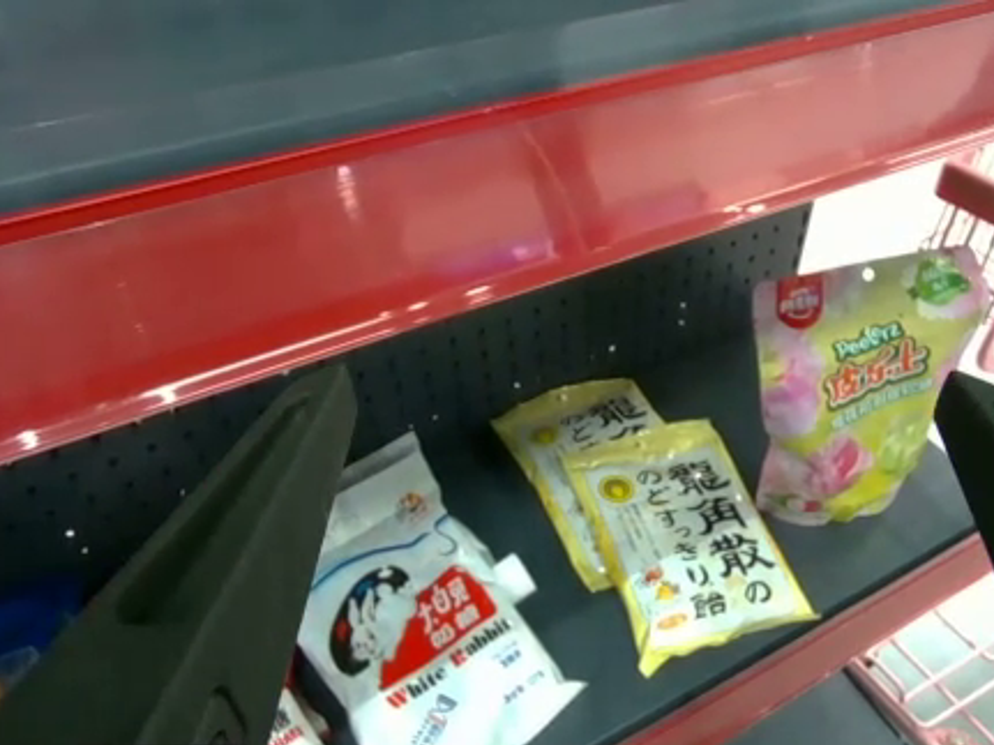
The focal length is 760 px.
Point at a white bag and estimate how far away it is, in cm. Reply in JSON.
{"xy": [423, 649], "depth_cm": 47.5}
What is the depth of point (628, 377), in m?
0.694
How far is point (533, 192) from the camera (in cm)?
16.6
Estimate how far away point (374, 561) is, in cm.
50.5
